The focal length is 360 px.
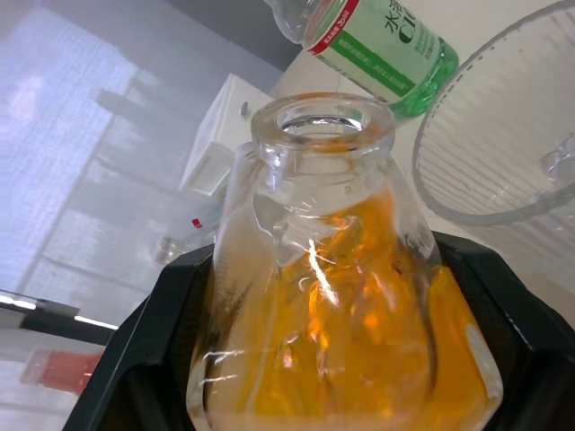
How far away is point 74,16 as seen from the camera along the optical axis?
0.851m

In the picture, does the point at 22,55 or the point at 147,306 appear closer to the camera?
the point at 147,306

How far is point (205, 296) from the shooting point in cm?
7.6

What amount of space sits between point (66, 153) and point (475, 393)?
873 mm

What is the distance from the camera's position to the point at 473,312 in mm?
70

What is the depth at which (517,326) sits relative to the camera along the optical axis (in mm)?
61

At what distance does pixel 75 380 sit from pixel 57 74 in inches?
27.89

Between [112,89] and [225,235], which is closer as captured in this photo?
[225,235]

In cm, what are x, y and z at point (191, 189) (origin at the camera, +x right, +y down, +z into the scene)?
(-14.9, -4.1, 56.2)

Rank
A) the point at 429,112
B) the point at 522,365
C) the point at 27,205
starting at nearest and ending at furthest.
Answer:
the point at 522,365 < the point at 429,112 < the point at 27,205

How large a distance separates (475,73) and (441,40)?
166 millimetres

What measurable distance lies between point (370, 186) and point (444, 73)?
0.734ft

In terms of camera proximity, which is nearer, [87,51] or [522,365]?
[522,365]

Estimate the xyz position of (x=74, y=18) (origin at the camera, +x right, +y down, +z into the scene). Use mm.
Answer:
(-510, -474, 850)

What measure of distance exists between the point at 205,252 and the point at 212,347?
0.026 meters

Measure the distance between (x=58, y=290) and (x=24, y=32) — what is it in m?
0.588

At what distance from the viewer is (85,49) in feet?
2.780

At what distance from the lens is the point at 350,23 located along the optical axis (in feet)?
0.784

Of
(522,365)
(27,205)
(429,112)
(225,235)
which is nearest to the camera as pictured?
(522,365)

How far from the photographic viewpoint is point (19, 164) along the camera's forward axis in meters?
0.702

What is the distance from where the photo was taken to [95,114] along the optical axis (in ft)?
2.682

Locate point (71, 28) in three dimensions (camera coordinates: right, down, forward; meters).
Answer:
(-0.511, -0.445, 0.840)

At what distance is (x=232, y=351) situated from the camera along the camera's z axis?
0.217ft
